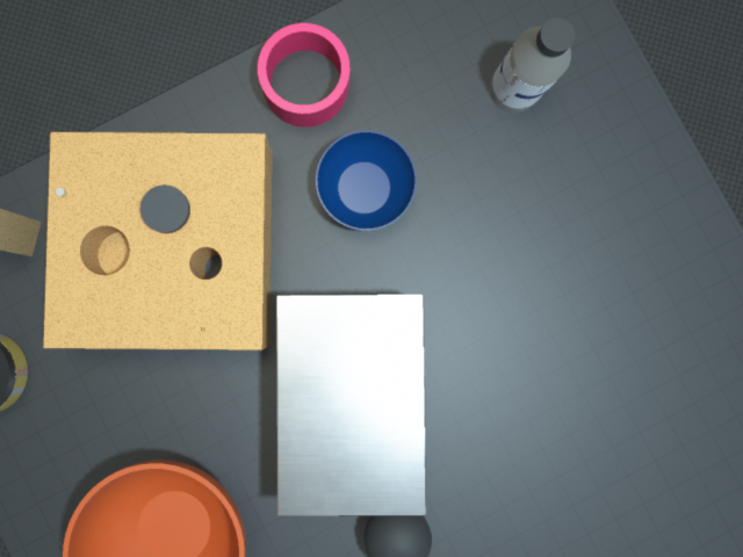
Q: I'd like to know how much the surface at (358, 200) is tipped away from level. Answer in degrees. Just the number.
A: 0
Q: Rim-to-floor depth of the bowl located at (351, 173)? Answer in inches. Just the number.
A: 1.5
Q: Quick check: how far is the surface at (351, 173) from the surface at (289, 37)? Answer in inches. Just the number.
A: 6.0
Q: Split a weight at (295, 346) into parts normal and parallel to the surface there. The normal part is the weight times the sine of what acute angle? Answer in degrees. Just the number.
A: 90
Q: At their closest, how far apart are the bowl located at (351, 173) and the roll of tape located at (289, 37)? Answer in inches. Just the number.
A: 1.3
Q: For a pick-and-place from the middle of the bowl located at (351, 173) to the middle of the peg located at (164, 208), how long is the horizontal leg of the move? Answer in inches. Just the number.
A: 7.6
